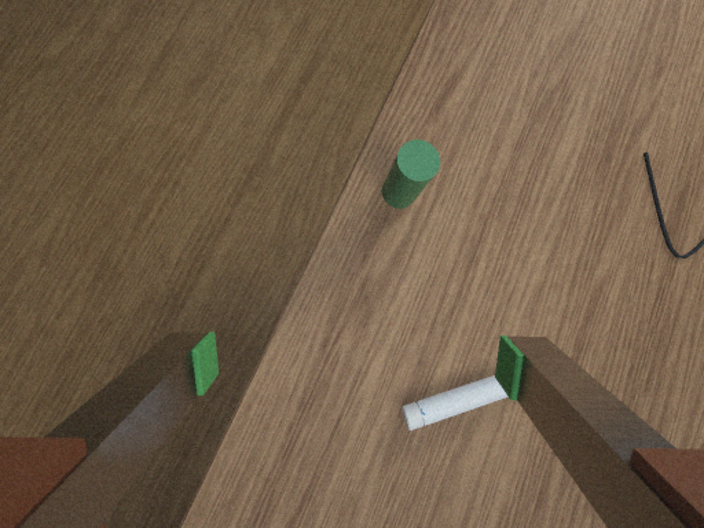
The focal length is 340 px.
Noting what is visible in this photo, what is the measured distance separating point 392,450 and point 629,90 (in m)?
0.364

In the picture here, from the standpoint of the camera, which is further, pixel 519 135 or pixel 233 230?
pixel 233 230

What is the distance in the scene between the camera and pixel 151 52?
3.477 ft

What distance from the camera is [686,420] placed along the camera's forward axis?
10.26 inches

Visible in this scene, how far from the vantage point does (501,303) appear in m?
0.261

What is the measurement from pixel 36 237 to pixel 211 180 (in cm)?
50.4

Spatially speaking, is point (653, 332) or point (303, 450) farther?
point (653, 332)

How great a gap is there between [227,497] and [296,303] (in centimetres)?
13.6

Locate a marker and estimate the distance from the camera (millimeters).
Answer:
(451,403), 232 millimeters

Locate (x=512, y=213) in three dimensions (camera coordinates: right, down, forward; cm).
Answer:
(13.0, -4.1, 27.3)

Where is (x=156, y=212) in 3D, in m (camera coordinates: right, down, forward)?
(-0.577, -0.152, 0.991)

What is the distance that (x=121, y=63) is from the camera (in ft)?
3.433

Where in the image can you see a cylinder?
(410, 173)

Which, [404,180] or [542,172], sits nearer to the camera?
[404,180]

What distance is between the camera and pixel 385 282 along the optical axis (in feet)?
0.840

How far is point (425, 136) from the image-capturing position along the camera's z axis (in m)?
0.276

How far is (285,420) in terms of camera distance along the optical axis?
0.236m

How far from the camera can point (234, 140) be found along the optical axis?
1.042 metres

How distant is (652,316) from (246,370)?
2.968ft
